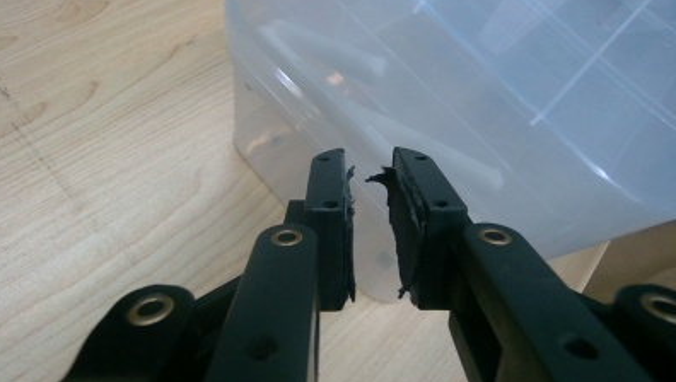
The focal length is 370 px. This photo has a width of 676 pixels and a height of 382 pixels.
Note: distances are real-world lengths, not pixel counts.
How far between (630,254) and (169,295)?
1.297ft

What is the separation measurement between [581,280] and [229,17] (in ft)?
1.041

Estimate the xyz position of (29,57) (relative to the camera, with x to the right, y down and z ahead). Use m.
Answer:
(-0.211, -0.092, 0.253)

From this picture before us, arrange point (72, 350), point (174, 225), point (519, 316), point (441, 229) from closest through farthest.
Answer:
point (519, 316) < point (441, 229) < point (72, 350) < point (174, 225)

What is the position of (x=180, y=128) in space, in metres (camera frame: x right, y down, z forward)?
(-0.111, -0.044, 0.260)

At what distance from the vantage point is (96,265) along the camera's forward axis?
0.215 meters

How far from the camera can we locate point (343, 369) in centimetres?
22.6

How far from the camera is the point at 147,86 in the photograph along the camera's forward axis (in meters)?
0.266

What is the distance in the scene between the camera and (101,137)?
0.801ft

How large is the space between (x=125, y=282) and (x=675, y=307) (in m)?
0.239

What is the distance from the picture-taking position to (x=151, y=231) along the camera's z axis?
22.9 cm

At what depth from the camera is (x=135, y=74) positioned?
0.879ft

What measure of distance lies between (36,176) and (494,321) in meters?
0.267

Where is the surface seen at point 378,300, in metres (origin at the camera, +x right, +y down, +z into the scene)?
(0.027, 0.073, 0.247)

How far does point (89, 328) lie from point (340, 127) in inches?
6.96

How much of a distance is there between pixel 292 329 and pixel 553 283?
44mm

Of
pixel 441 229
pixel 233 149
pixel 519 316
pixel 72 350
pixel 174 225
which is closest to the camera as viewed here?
pixel 519 316

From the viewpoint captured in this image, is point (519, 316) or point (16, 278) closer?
point (519, 316)

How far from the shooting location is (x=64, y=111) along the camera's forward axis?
24.4 centimetres

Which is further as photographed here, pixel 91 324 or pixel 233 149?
pixel 233 149

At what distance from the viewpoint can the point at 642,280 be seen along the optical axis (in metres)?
0.306

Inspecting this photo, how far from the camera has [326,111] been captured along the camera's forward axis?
15.5cm

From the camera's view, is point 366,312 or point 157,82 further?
point 157,82
